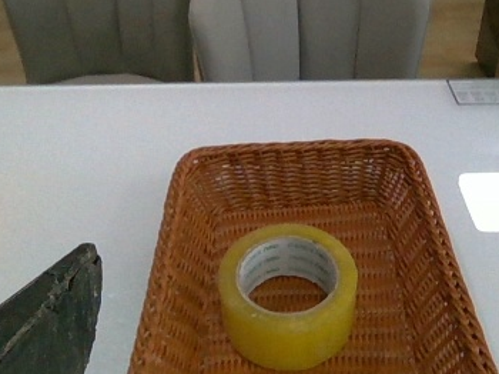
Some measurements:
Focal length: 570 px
Tell me the horizontal and vertical moves to align the end effector with the tape near (287, 294). No need to be exact.
Answer: 1 centimetre left, 30 centimetres down
How far off is the basket near (164, 359) from the fingertips in each gripper direction? No need to be exact.
Answer: 10 centimetres left, 27 centimetres down, 19 centimetres forward
